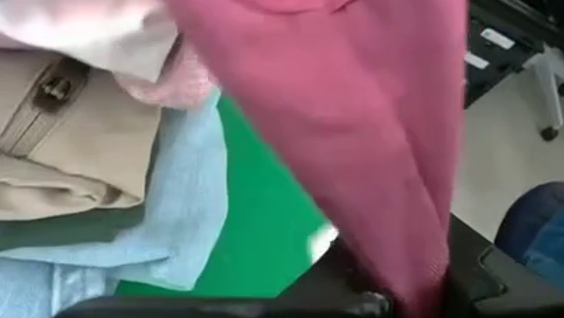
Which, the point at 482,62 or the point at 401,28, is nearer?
the point at 401,28

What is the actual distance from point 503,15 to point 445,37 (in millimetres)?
500

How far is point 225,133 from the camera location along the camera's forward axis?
0.289 m

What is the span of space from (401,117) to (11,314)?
0.595 feet

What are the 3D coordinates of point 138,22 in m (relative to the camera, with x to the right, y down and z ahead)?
(-0.041, -0.040, 0.134)

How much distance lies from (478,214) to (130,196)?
1.468 meters

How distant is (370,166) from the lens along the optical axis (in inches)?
2.85

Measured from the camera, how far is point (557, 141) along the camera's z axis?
180.6 centimetres

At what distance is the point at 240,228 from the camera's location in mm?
268

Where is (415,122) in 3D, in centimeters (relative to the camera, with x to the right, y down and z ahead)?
(2.2, -0.6, 7.1)

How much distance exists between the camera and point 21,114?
0.165 m

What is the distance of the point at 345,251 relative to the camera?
0.072 meters

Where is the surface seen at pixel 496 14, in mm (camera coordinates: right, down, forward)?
(252, -170, 483)

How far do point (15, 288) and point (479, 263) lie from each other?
18.4 centimetres

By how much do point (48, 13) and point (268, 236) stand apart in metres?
0.179

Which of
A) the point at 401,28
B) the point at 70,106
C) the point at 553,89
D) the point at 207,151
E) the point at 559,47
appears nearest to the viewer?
the point at 401,28

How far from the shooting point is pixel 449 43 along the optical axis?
0.068 m

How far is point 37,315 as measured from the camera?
0.191 meters

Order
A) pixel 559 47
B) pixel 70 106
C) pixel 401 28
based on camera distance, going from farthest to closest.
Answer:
pixel 559 47 > pixel 70 106 > pixel 401 28

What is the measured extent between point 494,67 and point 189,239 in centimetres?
48.3

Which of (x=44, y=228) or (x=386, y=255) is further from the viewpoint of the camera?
(x=44, y=228)

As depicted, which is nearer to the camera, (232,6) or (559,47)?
(232,6)

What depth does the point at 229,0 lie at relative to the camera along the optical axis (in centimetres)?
6.8
